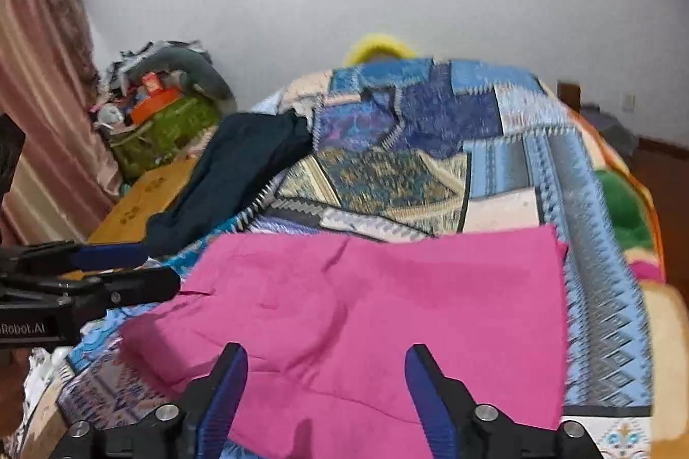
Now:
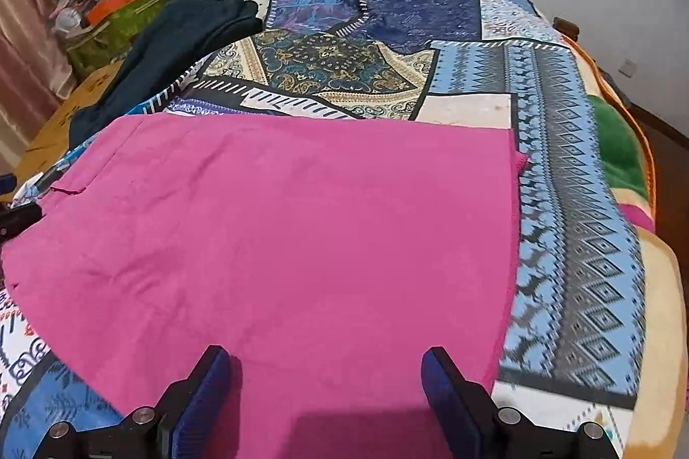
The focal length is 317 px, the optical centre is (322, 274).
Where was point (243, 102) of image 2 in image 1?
[321, 222]
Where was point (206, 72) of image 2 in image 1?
[281, 193]
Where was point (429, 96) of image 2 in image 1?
[470, 201]
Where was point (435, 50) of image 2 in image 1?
[467, 153]
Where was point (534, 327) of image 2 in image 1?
[570, 375]
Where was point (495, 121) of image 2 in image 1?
[526, 217]
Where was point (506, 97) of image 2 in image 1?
[531, 191]
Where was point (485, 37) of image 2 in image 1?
[506, 132]
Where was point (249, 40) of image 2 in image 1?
[314, 160]
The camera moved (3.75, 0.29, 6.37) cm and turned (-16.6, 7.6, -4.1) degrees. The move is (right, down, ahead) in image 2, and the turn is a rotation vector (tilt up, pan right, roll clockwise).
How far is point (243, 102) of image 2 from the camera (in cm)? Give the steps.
Match in image 1: (321, 222)
Lens distortion: too large to triangulate
Depth ≈ 27.0 cm
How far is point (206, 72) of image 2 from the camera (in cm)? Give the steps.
Match in image 1: (281, 193)
Lens distortion: too large to triangulate
Depth ≈ 28.8 cm
